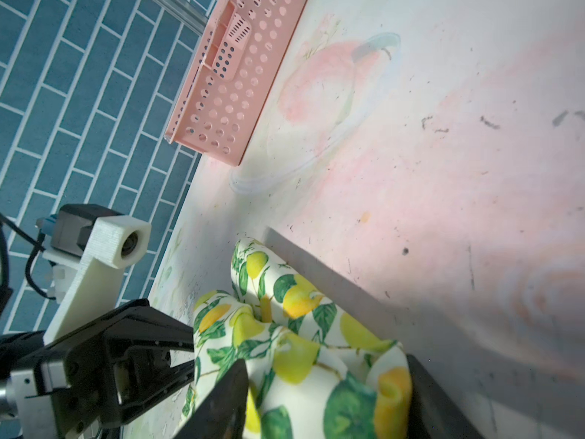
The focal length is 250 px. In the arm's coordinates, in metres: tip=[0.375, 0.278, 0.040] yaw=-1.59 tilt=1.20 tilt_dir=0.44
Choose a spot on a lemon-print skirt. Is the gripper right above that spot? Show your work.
Lemon-print skirt: pixel (330, 378)
Going straight down, the gripper lands at: (317, 369)
Offset right in the picture ≈ 0.018 m
Offset up in the picture ≈ -0.003 m
Picture right, in the arm's axes = (cos(yaw), sin(yaw)) = (cos(-1.59), sin(-1.59)) = (-0.019, -1.000)
Picture up, in the arm's axes = (-sin(yaw), cos(yaw)) = (1.000, -0.019)
Move = offset right · picture right + offset up · picture up = 0.018 · (-0.019, -1.000) + (-0.003) · (1.000, -0.019) = (-0.003, -0.018) m
Target = tip + move = (0.375, 0.278) + (-0.003, -0.018) = (0.372, 0.260) m
Distance to move = √((-0.003)² + (-0.018)²) = 0.018 m
Lined up (within 0.02 m)? 0.018 < 0.02, so yes
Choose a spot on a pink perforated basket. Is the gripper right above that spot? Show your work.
Pink perforated basket: pixel (251, 25)
Going straight down, the gripper lands at: (317, 369)
Offset right in the picture ≈ -0.085 m
Offset up in the picture ≈ 0.342 m
Picture right, in the arm's axes = (cos(yaw), sin(yaw)) = (cos(-1.59), sin(-1.59)) = (-0.019, -1.000)
Picture up, in the arm's axes = (-sin(yaw), cos(yaw)) = (1.000, -0.019)
Move = offset right · picture right + offset up · picture up = -0.085 · (-0.019, -1.000) + 0.342 · (1.000, -0.019) = (0.344, 0.079) m
Target = tip + move = (0.375, 0.278) + (0.344, 0.079) = (0.719, 0.357) m
Distance to move = √(0.344² + 0.079²) = 0.353 m
Lined up (within 0.02 m)? 0.353 ≥ 0.02, so no
